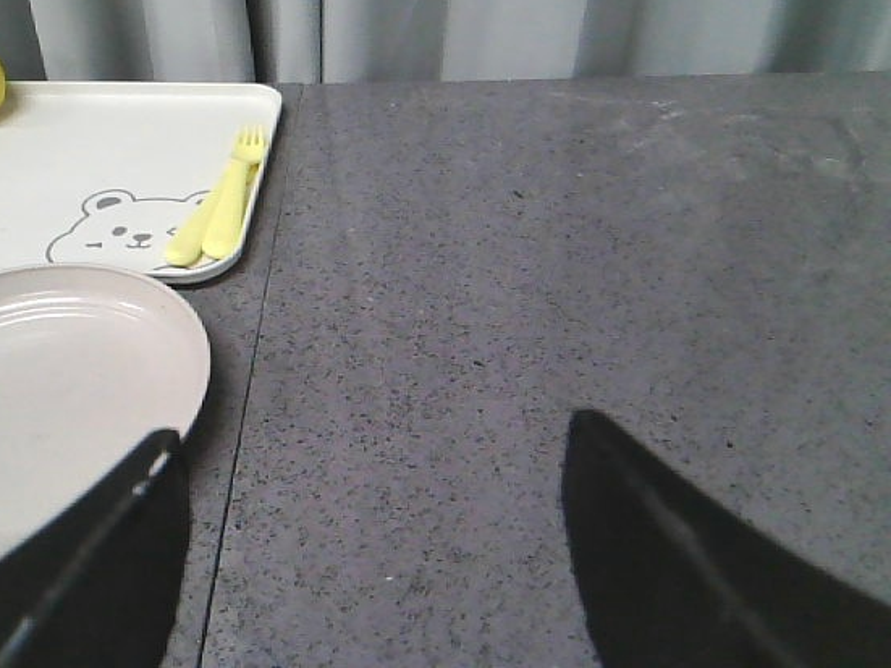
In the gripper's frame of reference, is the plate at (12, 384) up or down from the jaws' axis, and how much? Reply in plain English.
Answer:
It's 139mm down.
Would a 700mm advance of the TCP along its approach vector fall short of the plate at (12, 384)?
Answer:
Nope
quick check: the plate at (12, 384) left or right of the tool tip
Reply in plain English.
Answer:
Left.
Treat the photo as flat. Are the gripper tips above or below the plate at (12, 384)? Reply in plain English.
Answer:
The gripper tips appear below the plate at (12, 384) in the photo.
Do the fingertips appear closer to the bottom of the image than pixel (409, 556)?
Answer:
Nope.
